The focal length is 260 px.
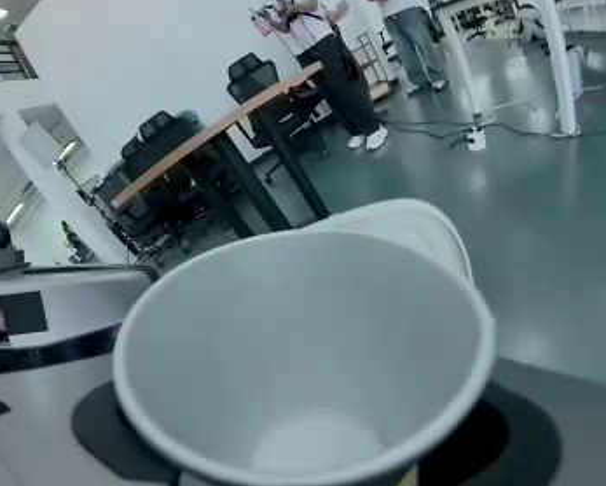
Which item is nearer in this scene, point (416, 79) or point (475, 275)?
point (475, 275)

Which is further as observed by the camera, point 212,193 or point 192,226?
point 192,226

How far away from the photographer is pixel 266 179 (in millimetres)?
2394

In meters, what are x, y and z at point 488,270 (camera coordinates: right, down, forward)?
(0.577, 0.095, 0.722)

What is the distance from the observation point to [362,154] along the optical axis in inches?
71.20

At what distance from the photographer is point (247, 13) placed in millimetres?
2123

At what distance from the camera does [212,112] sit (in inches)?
101.41

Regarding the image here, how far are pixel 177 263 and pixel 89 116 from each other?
86.87 inches

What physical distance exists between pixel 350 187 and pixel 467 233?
32.19 inches

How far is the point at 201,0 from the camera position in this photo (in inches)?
78.15

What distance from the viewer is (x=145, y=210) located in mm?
2270

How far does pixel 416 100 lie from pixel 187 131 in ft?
7.021

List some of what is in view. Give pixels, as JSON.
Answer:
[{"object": "white paper cup", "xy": [306, 367]}]

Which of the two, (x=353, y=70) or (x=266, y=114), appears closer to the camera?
(x=266, y=114)

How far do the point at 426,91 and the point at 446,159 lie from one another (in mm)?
1432

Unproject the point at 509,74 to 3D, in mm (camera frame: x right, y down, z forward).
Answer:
(1694, -1339, 1542)

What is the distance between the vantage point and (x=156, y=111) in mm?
2478

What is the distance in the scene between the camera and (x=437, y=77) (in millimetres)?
1984
